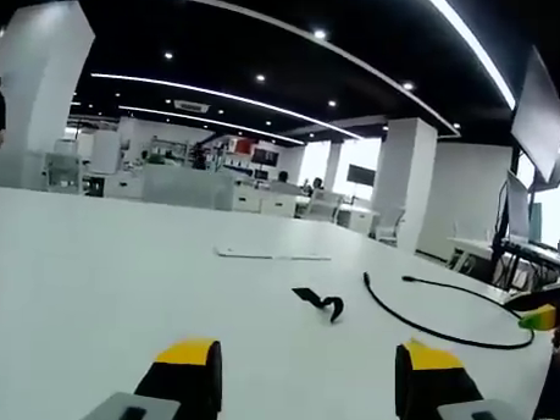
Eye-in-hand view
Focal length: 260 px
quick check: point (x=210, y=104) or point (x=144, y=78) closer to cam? The closer one is point (x=144, y=78).
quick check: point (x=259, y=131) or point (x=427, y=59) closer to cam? The closer one is point (x=427, y=59).
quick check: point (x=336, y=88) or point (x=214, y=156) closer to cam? The closer one is point (x=336, y=88).
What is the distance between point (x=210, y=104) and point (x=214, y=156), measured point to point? Around 1.45 m, point to point.
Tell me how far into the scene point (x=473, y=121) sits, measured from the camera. It's about 3.51 m away.
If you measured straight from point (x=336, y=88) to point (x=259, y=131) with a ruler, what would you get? They're about 2.53 m apart.
